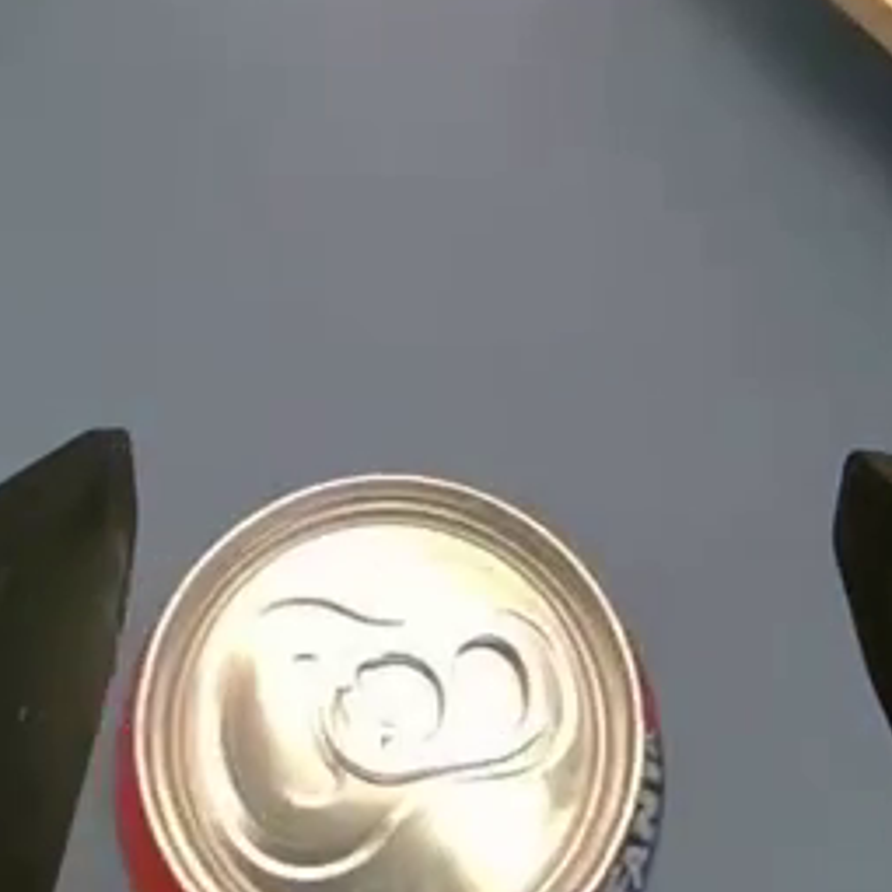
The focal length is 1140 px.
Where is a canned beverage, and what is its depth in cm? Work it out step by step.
Position in the image: (393, 736)
Opposite edges: (131, 703), (652, 703)
Size in pixels = 652 - 131 = 521 px
Real size ≈ 5.6 cm
Depth = focal length * real size / size in pixels = 1140 * 5.6 / 521 = 12.3 cm
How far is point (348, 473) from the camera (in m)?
0.264
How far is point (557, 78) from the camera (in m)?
0.341
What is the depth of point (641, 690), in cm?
12.4
